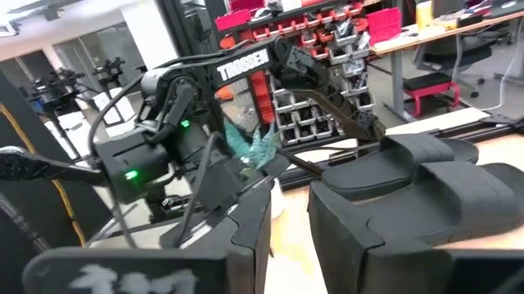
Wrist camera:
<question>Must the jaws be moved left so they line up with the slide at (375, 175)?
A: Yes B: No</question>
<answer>B</answer>
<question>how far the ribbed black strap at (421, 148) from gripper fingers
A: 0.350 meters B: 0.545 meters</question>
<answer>A</answer>
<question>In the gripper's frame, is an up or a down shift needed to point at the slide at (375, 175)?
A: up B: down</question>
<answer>B</answer>
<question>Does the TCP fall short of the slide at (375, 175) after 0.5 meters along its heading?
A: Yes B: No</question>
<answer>B</answer>
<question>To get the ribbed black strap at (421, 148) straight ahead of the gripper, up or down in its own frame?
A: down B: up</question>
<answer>A</answer>
